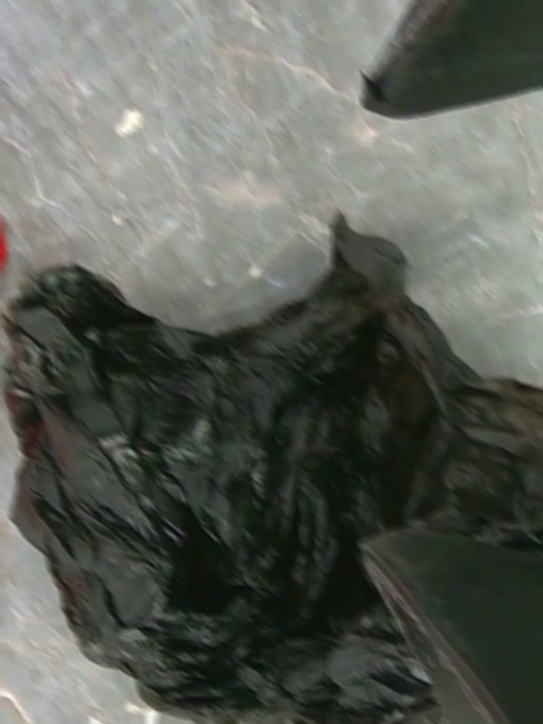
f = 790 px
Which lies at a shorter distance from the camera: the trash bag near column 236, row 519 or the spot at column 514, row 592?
spot at column 514, row 592
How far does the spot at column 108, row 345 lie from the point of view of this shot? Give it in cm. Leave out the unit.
22.7
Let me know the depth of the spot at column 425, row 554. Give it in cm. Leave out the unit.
13.8
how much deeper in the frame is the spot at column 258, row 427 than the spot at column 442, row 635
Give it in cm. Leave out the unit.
10.8
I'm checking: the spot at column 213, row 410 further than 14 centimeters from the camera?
yes
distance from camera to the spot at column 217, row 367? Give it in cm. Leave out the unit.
22.4
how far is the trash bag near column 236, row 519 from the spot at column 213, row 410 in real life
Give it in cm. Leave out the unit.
3.0
